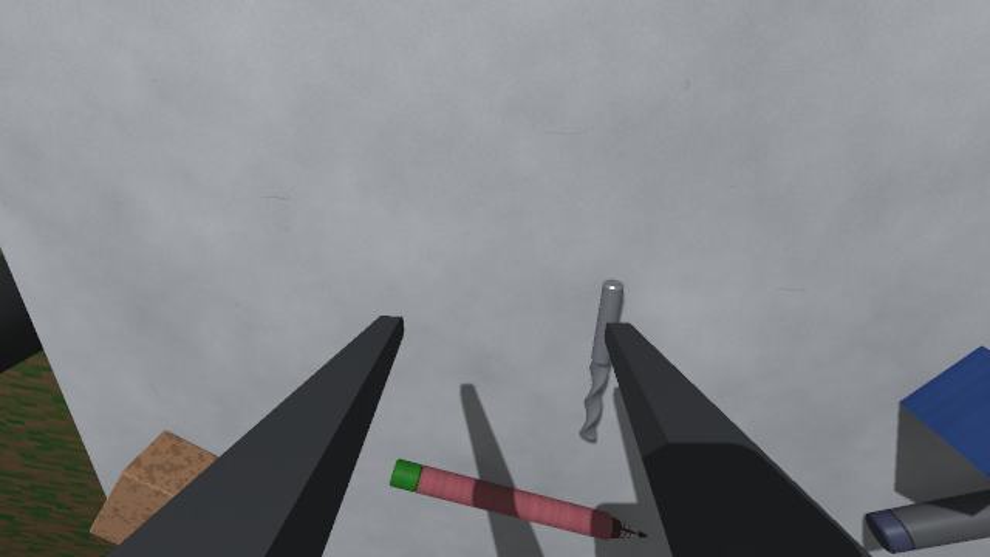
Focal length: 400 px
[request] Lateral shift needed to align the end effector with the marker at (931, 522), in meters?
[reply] Approximately 0.199 m right.
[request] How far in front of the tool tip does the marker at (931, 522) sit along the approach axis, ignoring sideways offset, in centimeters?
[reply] 2.1 cm from the fingertips.
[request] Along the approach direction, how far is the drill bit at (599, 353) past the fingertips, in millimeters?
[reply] About 29 mm along the axis.
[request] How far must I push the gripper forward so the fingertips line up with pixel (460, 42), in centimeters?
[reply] About 3.7 cm, forward only.
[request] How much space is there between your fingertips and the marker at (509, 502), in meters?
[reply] 0.124 m from the fingertips.
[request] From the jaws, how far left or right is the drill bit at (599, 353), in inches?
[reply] I'd say 1.5 in right.
